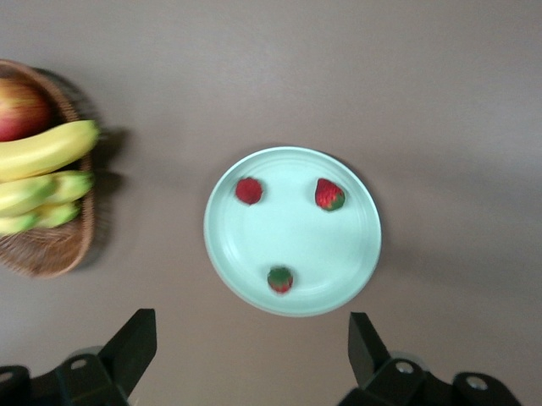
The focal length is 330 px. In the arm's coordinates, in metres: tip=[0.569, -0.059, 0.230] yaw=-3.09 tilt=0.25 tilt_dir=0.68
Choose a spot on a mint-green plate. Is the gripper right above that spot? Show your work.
Mint-green plate: at (330, 249)
Where the gripper would land: (304, 215)
Error right in the picture ≈ 0.031 m
Error up in the picture ≈ -0.040 m
Picture right, in the arm's axes = (cos(yaw), sin(yaw)) = (cos(-3.09), sin(-3.09)) = (-0.999, -0.052)
Picture up, in the arm's axes = (-sin(yaw), cos(yaw)) = (0.052, -0.999)
Move = error right * picture right + error up * picture up = 0.031 * (-0.999, -0.052) + (-0.040) * (0.052, -0.999) = (-0.033, 0.038) m
Goal = tip + move = (0.569, -0.059) + (-0.033, 0.038) = (0.536, -0.021) m
Length of the move = sqrt((-0.033)^2 + 0.038^2) = 0.050 m
Lined up (within 0.02 m)? 0.050 >= 0.02, so no
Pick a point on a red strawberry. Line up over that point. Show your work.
Red strawberry: at (328, 194)
Where the gripper would land: (304, 215)
Error right in the picture ≈ 0.028 m
Error up in the picture ≈ 0.030 m
Picture right, in the arm's axes = (cos(yaw), sin(yaw)) = (cos(-3.09), sin(-3.09)) = (-0.999, -0.052)
Picture up, in the arm's axes = (-sin(yaw), cos(yaw)) = (0.052, -0.999)
Move = error right * picture right + error up * picture up = 0.028 * (-0.999, -0.052) + 0.030 * (0.052, -0.999) = (-0.026, -0.031) m
Goal = tip + move = (0.569, -0.059) + (-0.026, -0.031) = (0.543, -0.090) m
Length of the move = sqrt((-0.026)^2 + (-0.031)^2) = 0.040 m
Lined up already (within 0.02 m)? 0.040 >= 0.02, so no
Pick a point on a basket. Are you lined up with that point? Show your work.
Basket: at (38, 253)
Where the gripper would land: (304, 215)
Error right in the picture ≈ -0.377 m
Error up in the picture ≈ -0.069 m
Picture right, in the arm's axes = (cos(yaw), sin(yaw)) = (cos(-3.09), sin(-3.09)) = (-0.999, -0.052)
Picture up, in the arm's axes = (-sin(yaw), cos(yaw)) = (0.052, -0.999)
Move = error right * picture right + error up * picture up = -0.377 * (-0.999, -0.052) + (-0.069) * (0.052, -0.999) = (0.373, 0.089) m
Goal = tip + move = (0.569, -0.059) + (0.373, 0.089) = (0.942, 0.030) m
Length of the move = sqrt(0.373^2 + 0.089^2) = 0.383 m
Lined up (within 0.02 m)? 0.383 >= 0.02, so no
